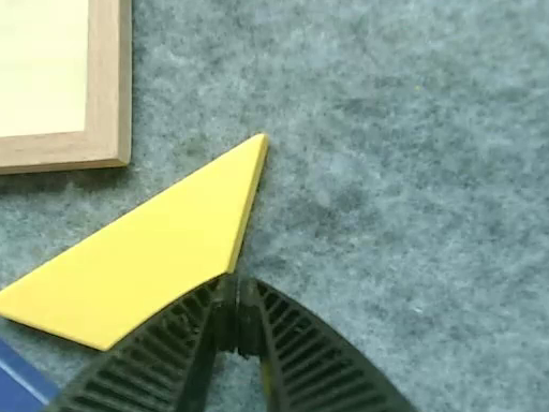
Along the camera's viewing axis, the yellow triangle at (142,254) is 12.6 centimetres out.
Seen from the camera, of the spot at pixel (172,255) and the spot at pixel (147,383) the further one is the spot at pixel (172,255).
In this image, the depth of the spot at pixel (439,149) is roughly 13.1 centimetres.
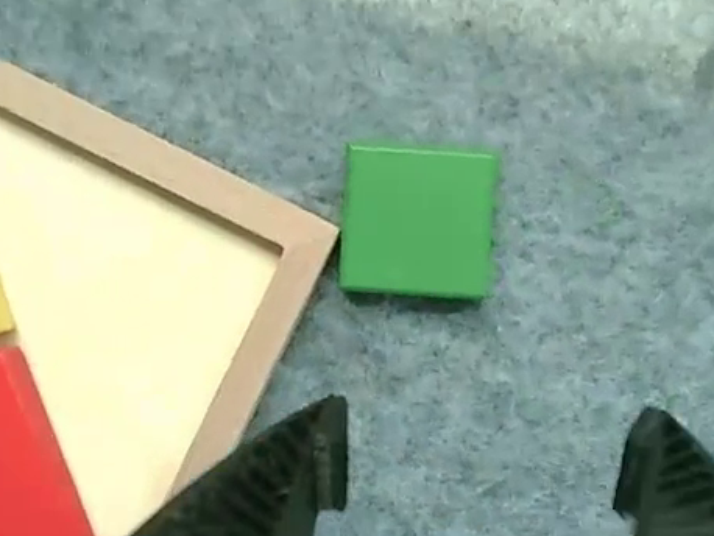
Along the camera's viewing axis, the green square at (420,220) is 16.1 centimetres out.
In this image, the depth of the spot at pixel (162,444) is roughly 17.6 centimetres.
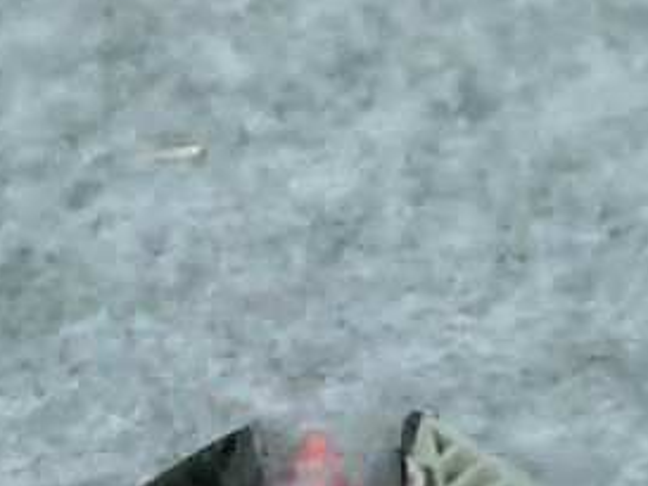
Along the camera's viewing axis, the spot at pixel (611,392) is 11.7 centimetres out.
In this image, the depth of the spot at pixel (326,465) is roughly 11.9 centimetres.
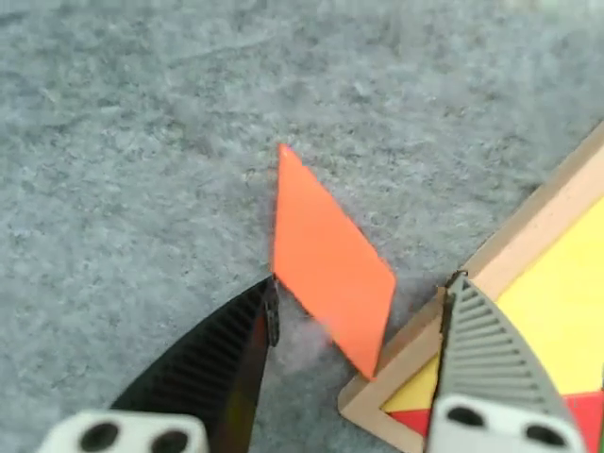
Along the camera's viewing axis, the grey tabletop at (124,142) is 11.0 centimetres out.
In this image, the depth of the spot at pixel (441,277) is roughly 12.5 centimetres.
